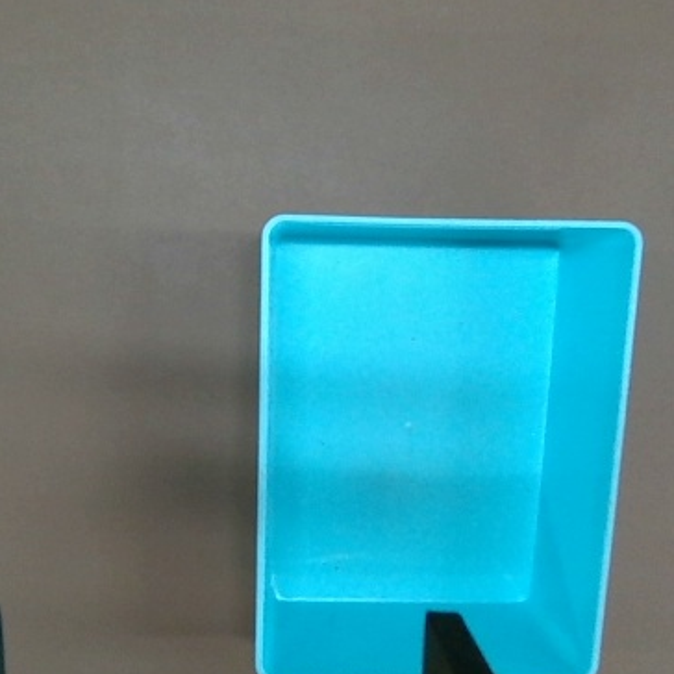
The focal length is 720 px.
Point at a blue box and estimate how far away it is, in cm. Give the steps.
Location: (445, 356)
Endpoints: (260, 448), (621, 455)
Size in the image = √((621 - 260)² + (455 - 448)²) = 361 px
True size ≈ 26.0 cm
Distance from the camera = focal length × true size / size in the image = 720 × 26.0 / 361 = 51.9 cm
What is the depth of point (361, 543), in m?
0.59
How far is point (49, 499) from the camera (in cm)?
57.7
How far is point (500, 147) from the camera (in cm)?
53.9
